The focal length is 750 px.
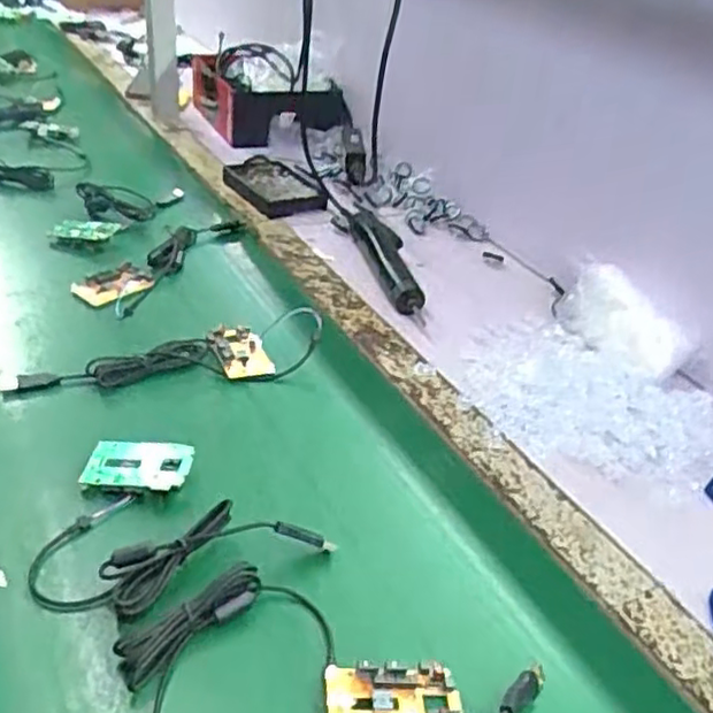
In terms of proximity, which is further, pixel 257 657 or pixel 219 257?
pixel 219 257

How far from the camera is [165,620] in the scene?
463 mm

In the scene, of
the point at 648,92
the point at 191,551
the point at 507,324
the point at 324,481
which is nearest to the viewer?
the point at 191,551

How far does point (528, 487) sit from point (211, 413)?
27.8cm

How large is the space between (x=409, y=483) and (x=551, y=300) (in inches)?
14.92

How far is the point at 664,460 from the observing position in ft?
2.172

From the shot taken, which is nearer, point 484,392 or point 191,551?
point 191,551

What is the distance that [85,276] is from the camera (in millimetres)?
841

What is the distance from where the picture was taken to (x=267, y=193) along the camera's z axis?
1063 mm

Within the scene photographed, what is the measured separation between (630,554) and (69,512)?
413 millimetres

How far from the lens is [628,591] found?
53.0 cm

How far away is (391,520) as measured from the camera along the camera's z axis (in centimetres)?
56.8

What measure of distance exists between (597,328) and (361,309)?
0.829 ft

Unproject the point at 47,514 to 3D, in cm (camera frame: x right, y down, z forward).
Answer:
(-22.0, 11.3, 53.9)

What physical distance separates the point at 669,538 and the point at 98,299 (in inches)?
23.66

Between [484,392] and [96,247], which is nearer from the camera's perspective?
[484,392]

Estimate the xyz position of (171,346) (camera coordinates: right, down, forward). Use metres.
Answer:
(-0.173, -0.009, 0.708)

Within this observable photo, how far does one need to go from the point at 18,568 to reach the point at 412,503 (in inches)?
11.04

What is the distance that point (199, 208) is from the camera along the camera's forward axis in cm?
108.6

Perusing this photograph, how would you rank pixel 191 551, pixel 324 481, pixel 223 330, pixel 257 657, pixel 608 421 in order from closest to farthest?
pixel 257 657 < pixel 191 551 < pixel 324 481 < pixel 608 421 < pixel 223 330

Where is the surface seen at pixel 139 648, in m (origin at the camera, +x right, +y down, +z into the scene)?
(-0.129, 0.174, 0.450)

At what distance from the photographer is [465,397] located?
70.2 cm

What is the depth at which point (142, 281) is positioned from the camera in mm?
836
